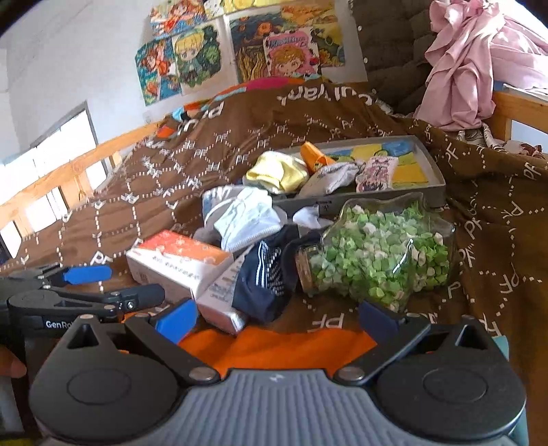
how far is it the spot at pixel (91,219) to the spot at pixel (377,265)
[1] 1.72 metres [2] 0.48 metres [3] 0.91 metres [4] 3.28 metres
2
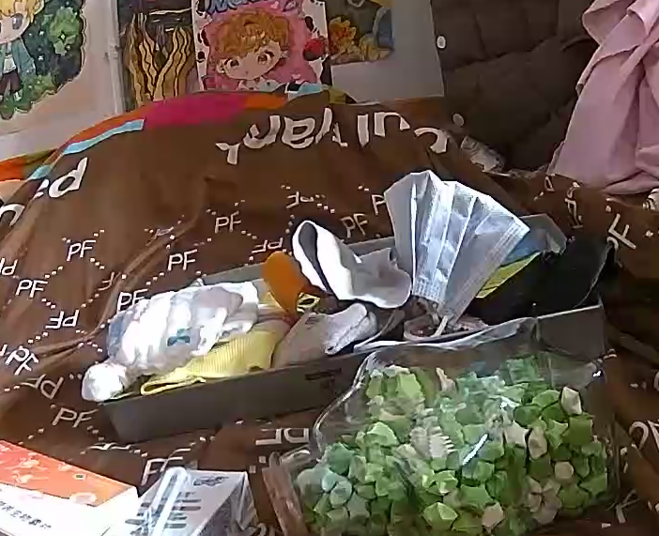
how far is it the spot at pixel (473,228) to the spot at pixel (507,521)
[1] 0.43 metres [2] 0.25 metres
2
